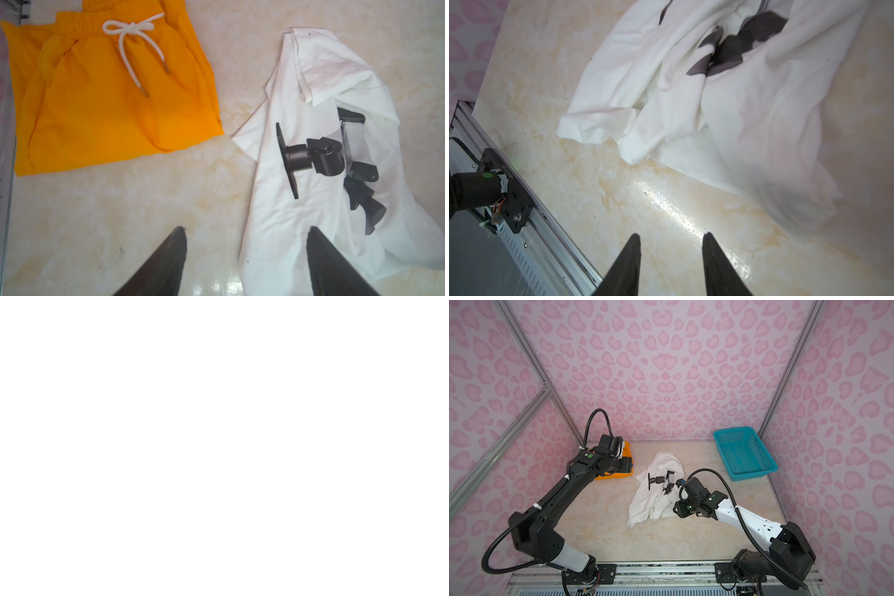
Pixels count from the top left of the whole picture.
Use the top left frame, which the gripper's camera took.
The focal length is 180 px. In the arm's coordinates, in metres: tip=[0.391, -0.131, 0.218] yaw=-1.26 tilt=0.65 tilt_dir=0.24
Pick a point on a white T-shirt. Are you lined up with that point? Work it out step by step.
White T-shirt: pixel (316, 167)
Where the gripper would land if lowered vertically: (237, 190)
Error right in the picture ≈ 0.125 m
Error up in the picture ≈ 0.035 m
Picture right, in the arm's axes = (cos(yaw), sin(yaw)) = (cos(-1.26), sin(-1.26)) = (0.306, -0.952)
Picture up, in the arm's axes = (-sin(yaw), cos(yaw)) = (0.952, 0.306)
Move = error right × picture right + error up × picture up = 0.125 × (0.306, -0.952) + 0.035 × (0.952, 0.306) = (0.072, -0.108) m
Target = tip + move = (0.391, -0.131) + (0.072, -0.108) = (0.463, -0.239) m
Distance to move = √(0.072² + (-0.108)²) = 0.130 m
Lined up (within 0.02 m)? 0.130 ≥ 0.02, so no
